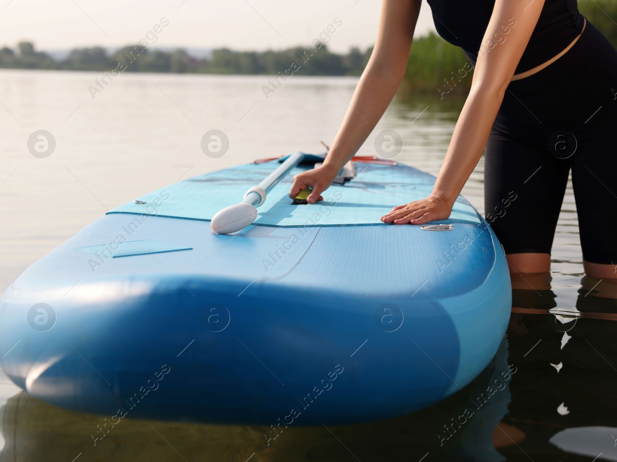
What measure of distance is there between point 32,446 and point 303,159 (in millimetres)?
1837

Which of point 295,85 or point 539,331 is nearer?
point 539,331

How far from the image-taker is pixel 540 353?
1.73 m

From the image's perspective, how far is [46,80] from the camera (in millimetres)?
29628

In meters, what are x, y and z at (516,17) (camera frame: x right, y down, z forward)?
(0.51, -0.52, 1.46)

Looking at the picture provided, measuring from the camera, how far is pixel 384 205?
189 centimetres

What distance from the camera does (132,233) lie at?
4.87 ft

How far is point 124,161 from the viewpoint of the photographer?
208 inches

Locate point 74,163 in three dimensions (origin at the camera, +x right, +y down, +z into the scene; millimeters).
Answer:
(-2025, -583, 5131)

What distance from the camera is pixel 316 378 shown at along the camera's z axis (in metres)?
1.09

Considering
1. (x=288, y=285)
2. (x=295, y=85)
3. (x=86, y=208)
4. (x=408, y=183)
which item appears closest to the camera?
(x=288, y=285)

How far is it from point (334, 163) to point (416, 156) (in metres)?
4.16

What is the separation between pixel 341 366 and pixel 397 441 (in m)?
0.28

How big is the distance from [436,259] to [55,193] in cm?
321

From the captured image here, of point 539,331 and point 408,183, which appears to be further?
point 408,183

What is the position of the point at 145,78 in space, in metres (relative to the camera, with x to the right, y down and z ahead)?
(-11.38, -10.69, 41.38)

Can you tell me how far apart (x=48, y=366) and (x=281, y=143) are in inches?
224

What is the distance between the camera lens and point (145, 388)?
109 cm

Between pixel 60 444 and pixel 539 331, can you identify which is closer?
pixel 60 444

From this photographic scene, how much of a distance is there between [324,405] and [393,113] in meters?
11.0

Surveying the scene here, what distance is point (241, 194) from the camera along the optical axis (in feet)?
6.67

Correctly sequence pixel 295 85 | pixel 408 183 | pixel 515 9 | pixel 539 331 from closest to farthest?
pixel 515 9 < pixel 539 331 < pixel 408 183 < pixel 295 85

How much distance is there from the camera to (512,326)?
1.93 metres
